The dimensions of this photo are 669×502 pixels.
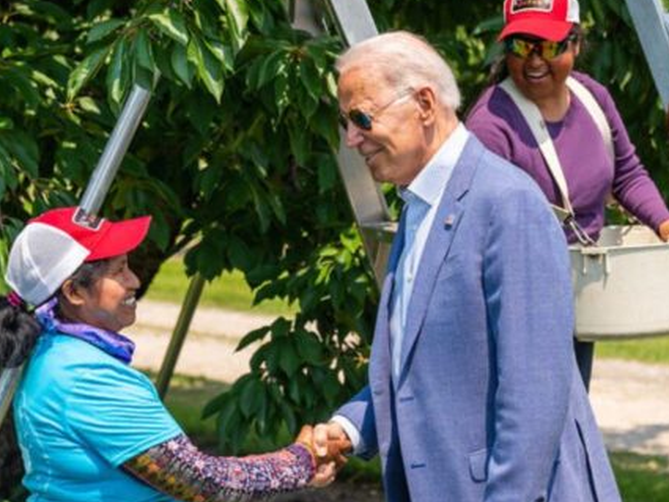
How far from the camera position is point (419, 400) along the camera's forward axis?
11.6 feet

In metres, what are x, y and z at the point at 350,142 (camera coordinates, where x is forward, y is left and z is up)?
(3.56, -0.03, 0.23)

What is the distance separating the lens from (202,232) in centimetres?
589

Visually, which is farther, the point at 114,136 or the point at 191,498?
the point at 114,136

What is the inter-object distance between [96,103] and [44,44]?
271 mm

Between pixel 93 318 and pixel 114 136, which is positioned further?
pixel 114 136

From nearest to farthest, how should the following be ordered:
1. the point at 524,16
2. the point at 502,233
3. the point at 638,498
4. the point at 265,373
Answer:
the point at 502,233, the point at 524,16, the point at 265,373, the point at 638,498

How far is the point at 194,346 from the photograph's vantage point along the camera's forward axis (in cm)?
1583

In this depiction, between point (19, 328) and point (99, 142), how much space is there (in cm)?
157

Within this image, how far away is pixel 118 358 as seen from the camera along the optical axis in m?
3.67

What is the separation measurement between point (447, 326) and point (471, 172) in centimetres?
32

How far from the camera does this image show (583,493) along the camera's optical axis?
3.58 metres

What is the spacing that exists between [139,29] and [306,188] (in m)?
1.81

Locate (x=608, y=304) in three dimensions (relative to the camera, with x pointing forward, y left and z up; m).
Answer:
(4.26, -0.69, -0.13)

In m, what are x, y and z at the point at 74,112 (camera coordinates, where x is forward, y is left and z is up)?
(5.30, 0.81, 0.43)

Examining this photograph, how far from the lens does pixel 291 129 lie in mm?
5223

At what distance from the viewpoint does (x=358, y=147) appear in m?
3.56

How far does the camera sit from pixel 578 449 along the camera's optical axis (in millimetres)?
3588

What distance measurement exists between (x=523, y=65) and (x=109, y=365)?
1401 millimetres

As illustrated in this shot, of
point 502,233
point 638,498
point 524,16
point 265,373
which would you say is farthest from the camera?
point 638,498

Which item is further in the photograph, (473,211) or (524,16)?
(524,16)

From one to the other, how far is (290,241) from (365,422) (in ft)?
7.04

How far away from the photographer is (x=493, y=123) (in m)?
4.35
